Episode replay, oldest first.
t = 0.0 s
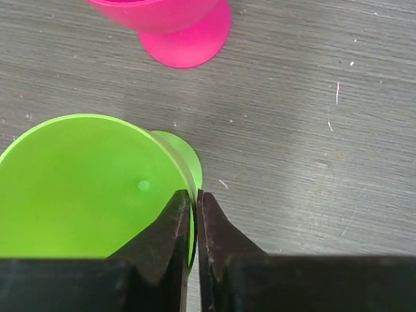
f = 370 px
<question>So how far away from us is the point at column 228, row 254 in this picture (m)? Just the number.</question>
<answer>0.083</answer>
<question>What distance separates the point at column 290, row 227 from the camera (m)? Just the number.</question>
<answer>0.296</answer>
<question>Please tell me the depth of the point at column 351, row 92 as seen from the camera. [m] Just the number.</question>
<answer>0.288</answer>
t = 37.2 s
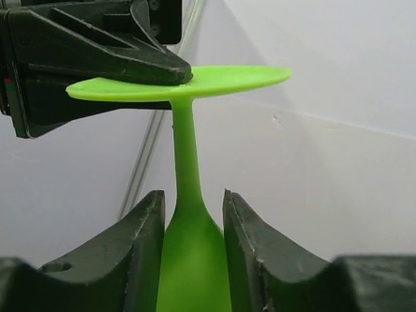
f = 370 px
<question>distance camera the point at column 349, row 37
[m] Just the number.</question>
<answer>0.746</answer>
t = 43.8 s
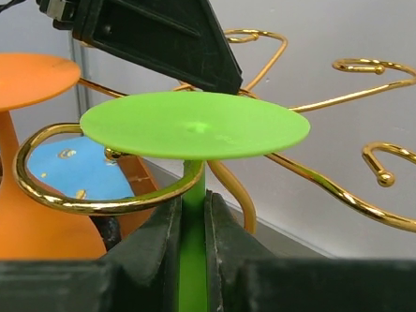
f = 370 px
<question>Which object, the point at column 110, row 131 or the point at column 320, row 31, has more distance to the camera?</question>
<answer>point at column 320, row 31</answer>
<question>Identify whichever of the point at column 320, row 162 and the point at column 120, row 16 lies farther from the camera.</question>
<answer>point at column 320, row 162</answer>
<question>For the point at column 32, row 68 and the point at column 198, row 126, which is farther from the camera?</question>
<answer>point at column 32, row 68</answer>
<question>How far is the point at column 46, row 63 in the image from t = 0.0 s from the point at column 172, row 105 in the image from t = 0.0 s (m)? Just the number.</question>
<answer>0.110</answer>
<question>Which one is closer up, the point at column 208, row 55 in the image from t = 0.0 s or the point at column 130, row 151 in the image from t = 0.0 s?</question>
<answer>point at column 130, row 151 in the image from t = 0.0 s</answer>
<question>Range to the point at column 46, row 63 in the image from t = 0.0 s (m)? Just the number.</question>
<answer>0.296</answer>
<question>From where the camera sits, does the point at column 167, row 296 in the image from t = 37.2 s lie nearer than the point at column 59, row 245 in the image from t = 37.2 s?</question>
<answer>Yes.</answer>
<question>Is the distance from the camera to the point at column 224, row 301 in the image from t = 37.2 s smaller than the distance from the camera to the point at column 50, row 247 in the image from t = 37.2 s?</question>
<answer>Yes.</answer>
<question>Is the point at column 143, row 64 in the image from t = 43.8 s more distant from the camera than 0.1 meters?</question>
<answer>Yes.</answer>
